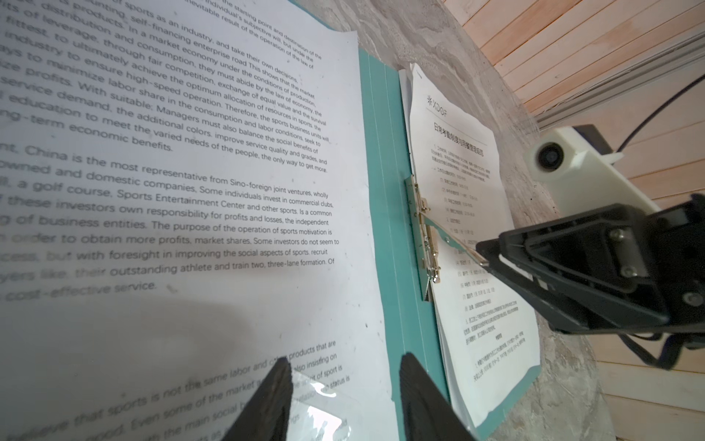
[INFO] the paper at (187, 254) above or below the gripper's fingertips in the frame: Above
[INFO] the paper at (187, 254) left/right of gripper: Left
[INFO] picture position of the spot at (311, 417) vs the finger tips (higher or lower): Lower
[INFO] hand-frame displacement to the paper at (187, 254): Left: 6.5 cm, then up: 3.2 cm, then forward: 2.7 cm
